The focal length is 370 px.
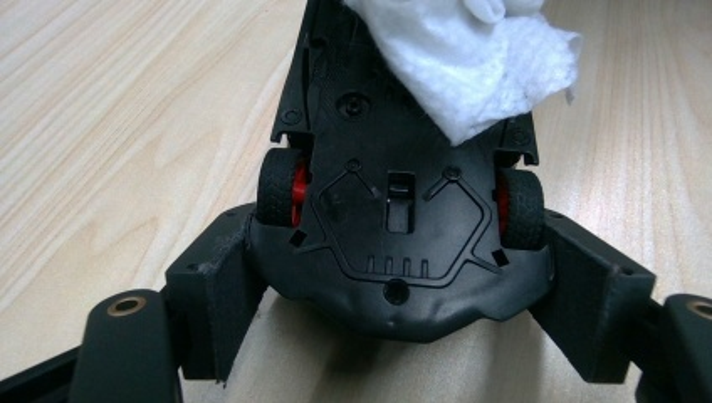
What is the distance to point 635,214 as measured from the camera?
0.363 feet

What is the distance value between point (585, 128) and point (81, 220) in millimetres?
182

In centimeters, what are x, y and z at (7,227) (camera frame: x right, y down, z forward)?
(-12.6, 0.9, 13.1)

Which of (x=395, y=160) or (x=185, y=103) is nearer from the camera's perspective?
(x=395, y=160)

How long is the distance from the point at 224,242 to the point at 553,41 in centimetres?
9.1

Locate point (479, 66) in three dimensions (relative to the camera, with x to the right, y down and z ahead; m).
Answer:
(0.031, -0.034, 0.091)

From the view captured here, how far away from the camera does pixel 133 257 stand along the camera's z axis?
0.120 metres

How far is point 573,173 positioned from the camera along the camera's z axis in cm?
11.9

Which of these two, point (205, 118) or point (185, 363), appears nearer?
point (185, 363)

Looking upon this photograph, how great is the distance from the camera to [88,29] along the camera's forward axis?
185mm

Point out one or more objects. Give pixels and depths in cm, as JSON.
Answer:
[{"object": "car", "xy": [403, 209], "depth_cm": 7.7}]

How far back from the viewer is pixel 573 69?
89 mm

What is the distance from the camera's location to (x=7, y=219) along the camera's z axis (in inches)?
5.24

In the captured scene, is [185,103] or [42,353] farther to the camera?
[185,103]

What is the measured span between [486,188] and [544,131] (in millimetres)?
68

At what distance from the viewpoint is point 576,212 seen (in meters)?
0.113

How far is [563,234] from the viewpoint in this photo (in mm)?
73

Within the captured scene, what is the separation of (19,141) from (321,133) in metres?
0.151
